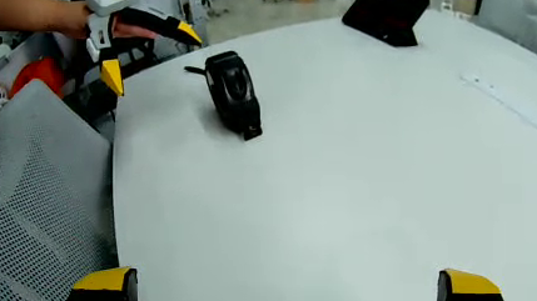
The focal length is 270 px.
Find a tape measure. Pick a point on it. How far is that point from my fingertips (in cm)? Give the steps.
Where the fingertips would meet: at (295, 261), depth ~ 12.5 cm
Tape measure: at (233, 90), depth ~ 30.4 cm
Ahead = object depth - fingertip depth = 30.4 - 12.5 = 17.9 cm
Right of the fingertips ~ -6.8 cm
Down from the fingertips ~ -12.1 cm
Straight-line distance = sqrt(ahead**2 + right**2 + down**2) = sqrt(17.9**2 + (-6.8)**2 + (-12.1)**2) = 22.7 cm
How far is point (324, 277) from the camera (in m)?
0.18
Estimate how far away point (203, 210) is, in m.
0.23
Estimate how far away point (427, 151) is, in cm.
26.4
